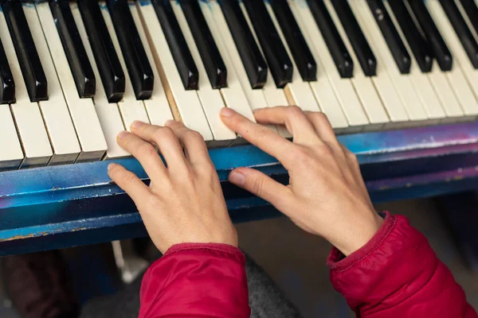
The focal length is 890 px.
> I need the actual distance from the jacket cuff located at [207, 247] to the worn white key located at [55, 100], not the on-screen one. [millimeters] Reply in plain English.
Measured point to point, the jacket cuff located at [207, 247] and the worn white key located at [55, 100] are 179 millimeters apart.
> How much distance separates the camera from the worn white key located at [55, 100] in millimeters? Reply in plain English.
The camera is separated from the worn white key located at [55, 100] by 740 millimeters.
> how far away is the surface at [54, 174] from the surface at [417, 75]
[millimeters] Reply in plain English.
The distance from the surface at [417, 75] to the surface at [54, 174] is 379 millimeters.
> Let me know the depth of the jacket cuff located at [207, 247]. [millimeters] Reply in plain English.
The estimated depth of the jacket cuff located at [207, 247] from the camera is 699 millimeters.
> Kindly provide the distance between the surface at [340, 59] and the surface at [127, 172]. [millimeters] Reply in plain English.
Going straight from the surface at [340, 59] to the surface at [127, 172] covers 258 millimeters.
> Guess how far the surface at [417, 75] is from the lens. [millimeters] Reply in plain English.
The estimated depth of the surface at [417, 75] from the camera is 888 millimeters.
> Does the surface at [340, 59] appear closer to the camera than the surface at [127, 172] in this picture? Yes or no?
No.
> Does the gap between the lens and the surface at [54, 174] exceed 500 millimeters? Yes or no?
Yes.
